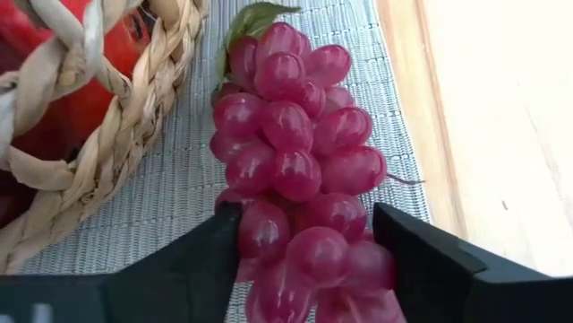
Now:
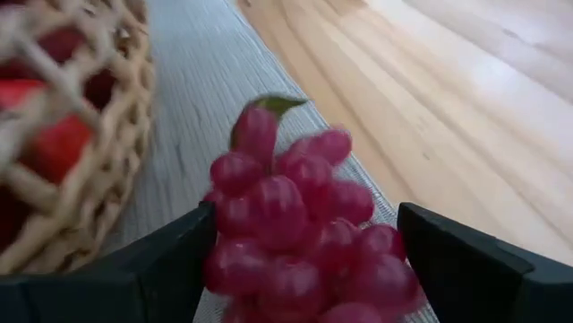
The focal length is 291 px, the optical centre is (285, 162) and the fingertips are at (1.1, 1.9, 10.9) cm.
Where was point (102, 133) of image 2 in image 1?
[131, 94]
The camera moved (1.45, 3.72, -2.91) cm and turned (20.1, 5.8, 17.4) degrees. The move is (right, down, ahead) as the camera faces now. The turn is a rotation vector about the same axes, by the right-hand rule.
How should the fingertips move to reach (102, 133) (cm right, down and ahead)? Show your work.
In image 1: (131, 94)
Lens distortion: small
Corrected for the turn = (131, 94) rotated by (-20.1, -5.8, -17.4) degrees = (91, 252)
Shift in y = 252 - 133 = 119 px
Pixels from centre = 252 - 162 = 90 px
Depth = (focal length * move down - pixels from centre * move ahead) / shift = (291 * 3.72 - 90 * (-2.91)) / 119 = (1082.52 - (-261.9)) / 119 = 1344.42 / 119 = 11.3 cm
Right of the camera = (x - centre x) * depth / focal length = (102 - 285) * 11.3 / 291 = -7.1 cm
Down from the camera = (y - centre y) * depth / focal length = (133 - 162) * 11.3 / 291 = -1.1 cm
From the fingertips = (right, down, depth) - fingertips = (-7.1, -1.1, 11.3) - (1.1, 1.9, 10.9) = (-8.2, -3.0, 0.4) cm
Between the fingers? no
